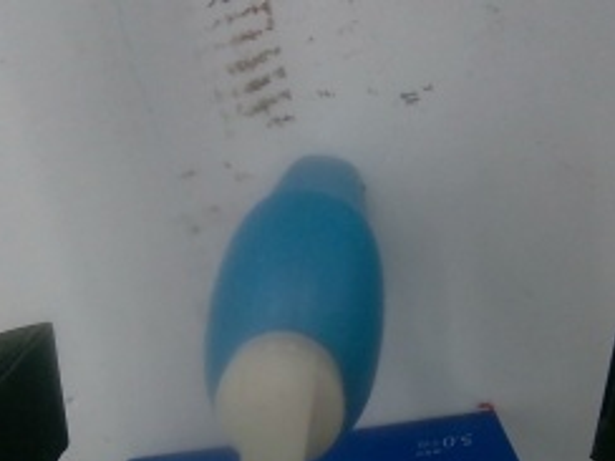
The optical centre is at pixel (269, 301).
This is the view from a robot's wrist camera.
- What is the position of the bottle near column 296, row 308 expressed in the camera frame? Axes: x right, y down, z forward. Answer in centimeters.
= (0.7, 0.2, 14.7)
